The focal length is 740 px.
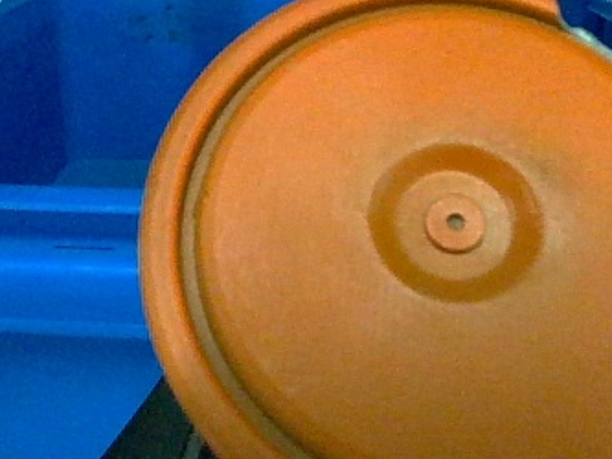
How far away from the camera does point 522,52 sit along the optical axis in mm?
63

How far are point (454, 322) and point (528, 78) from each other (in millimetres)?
22

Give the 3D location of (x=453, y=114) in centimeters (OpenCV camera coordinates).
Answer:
(1.2, -1.0, 6.3)

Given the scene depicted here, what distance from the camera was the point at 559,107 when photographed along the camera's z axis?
0.063m

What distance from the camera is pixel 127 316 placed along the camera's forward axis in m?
0.233

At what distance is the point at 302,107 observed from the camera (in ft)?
0.208

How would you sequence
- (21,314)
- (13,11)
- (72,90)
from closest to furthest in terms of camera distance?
(21,314) < (13,11) < (72,90)

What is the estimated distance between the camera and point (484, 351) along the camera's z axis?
0.212ft

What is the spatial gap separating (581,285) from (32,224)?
0.664ft

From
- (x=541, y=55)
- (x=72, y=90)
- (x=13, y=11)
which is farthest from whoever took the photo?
(x=72, y=90)

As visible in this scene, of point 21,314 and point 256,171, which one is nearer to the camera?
point 256,171

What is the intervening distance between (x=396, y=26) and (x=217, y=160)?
1.9 cm

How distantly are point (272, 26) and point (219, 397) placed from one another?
3.3 centimetres

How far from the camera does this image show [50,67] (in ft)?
2.028

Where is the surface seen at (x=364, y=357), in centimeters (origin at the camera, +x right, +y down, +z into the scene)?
(0.5, 1.1, 6.5)

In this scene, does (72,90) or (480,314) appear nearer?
(480,314)

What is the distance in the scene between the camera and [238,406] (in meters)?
0.067

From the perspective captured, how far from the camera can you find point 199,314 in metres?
0.066

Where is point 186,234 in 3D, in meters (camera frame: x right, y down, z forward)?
(-0.010, 0.000, 0.064)

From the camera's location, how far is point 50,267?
0.229 m

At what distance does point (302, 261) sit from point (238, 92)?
0.016 metres

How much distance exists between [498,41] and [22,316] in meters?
0.206
